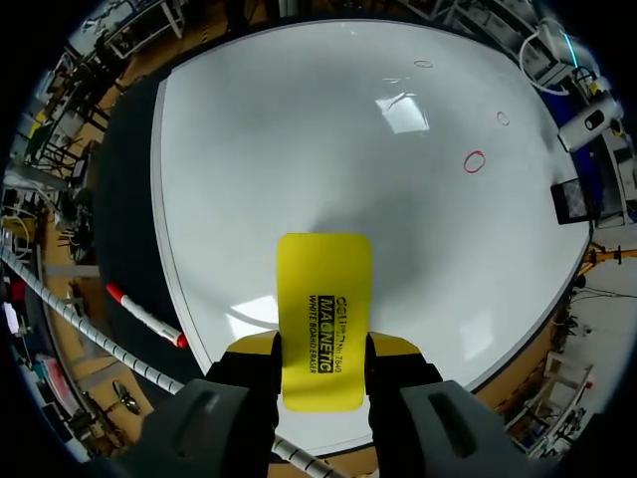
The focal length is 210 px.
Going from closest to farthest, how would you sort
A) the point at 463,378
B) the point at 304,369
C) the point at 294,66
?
the point at 304,369, the point at 463,378, the point at 294,66

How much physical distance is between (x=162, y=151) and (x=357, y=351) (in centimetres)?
27.3

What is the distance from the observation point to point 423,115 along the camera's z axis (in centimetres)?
18.7

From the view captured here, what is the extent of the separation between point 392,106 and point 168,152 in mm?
257

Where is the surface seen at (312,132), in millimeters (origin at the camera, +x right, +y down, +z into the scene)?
(-11, -105, 180)

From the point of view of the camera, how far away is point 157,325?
0.157 metres

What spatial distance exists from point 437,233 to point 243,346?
0.180 metres

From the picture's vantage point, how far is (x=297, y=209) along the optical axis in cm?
17.4

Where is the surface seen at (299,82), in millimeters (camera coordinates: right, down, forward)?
(-28, -183, 186)

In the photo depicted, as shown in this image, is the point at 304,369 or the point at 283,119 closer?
the point at 304,369

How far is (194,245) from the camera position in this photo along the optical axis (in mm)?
169

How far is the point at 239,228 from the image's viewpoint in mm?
171

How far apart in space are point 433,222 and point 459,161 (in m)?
0.085

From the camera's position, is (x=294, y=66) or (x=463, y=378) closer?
(x=463, y=378)

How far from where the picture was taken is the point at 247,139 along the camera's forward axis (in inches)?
7.02

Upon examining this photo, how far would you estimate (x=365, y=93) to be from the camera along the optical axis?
0.186 meters

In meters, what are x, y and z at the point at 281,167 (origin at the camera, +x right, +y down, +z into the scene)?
(-0.038, -0.068, 0.177)

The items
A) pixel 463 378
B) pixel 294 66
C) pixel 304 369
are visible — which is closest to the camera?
pixel 304 369

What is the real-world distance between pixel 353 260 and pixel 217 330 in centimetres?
14.8

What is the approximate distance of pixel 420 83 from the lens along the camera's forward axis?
19.1cm

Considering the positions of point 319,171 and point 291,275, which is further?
point 319,171

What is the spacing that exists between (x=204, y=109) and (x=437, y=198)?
27.6 cm

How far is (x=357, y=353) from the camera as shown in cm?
9.0
